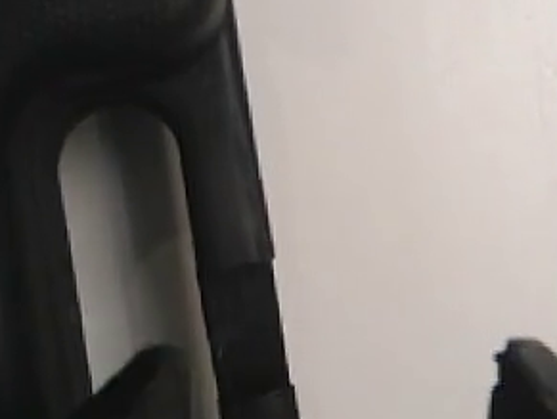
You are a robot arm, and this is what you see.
### Is the spot at pixel column 77, row 131 at a shallower depth than the spot at pixel column 261, row 226?
No.

### Estimate the true distance between the spot at pixel column 261, row 226 and the spot at pixel column 554, row 234. Tell me briefly.
Close to 7.4 centimetres.

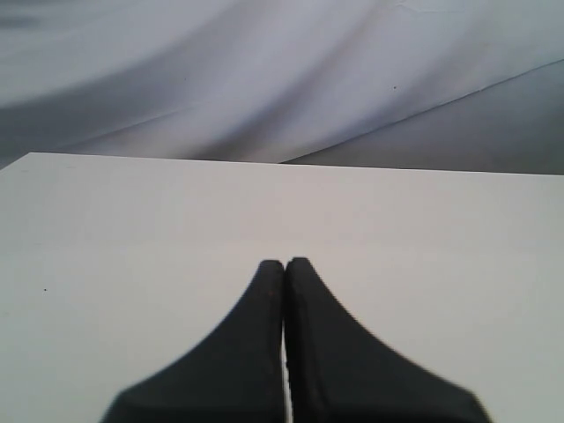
### Is the spot at pixel column 158, row 295 at a shallower depth than the spot at pixel column 115, row 14?
Yes.

### Estimate the true distance between the spot at pixel column 60, row 23 and the spot at pixel column 115, row 14. Tell me briefly.
Close to 11.7 centimetres.

